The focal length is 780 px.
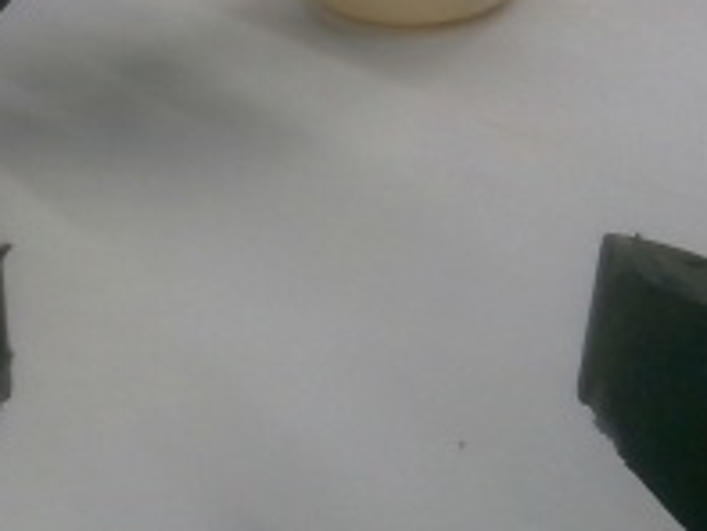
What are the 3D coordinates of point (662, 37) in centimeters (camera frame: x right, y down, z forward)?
(12.4, -9.4, 33.9)

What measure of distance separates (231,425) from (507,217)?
0.11 meters

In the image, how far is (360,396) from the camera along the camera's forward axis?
0.639 ft

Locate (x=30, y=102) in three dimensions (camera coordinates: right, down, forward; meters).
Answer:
(-0.130, -0.066, 0.295)

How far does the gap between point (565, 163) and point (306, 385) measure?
127mm

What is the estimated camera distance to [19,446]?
0.583 feet

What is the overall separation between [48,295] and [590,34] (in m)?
0.25

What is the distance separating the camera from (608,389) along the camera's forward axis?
101mm

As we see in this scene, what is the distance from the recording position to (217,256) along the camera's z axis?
23.1 cm

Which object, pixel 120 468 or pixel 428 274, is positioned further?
pixel 428 274

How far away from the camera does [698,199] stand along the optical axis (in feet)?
0.85

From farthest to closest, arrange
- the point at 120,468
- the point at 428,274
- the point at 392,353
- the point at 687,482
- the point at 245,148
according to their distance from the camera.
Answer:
the point at 245,148, the point at 428,274, the point at 392,353, the point at 120,468, the point at 687,482

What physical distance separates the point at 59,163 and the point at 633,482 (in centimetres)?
20.1

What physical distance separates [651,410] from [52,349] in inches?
6.15

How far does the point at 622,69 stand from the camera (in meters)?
0.32

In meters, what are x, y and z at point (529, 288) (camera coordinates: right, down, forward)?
(0.047, 0.006, 0.225)

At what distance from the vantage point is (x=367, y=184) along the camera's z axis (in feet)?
0.85

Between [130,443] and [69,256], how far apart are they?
0.07 m

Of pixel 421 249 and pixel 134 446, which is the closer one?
pixel 134 446

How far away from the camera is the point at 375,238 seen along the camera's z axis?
239mm

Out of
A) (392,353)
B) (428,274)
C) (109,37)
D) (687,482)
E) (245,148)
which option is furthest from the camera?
(109,37)

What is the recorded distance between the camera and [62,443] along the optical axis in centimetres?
17.9

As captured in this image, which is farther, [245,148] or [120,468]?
[245,148]
